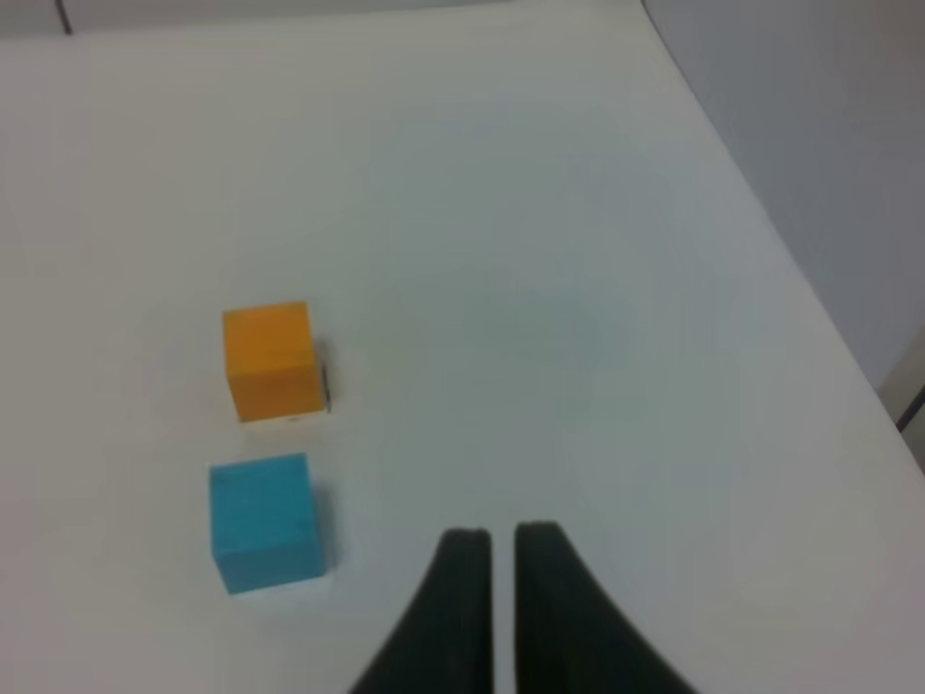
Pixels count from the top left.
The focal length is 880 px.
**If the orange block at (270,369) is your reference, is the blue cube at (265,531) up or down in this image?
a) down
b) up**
a)

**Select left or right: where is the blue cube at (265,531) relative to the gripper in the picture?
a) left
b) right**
a)

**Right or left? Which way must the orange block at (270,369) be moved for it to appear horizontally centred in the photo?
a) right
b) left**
a)

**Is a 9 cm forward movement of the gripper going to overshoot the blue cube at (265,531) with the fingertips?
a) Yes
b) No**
b)

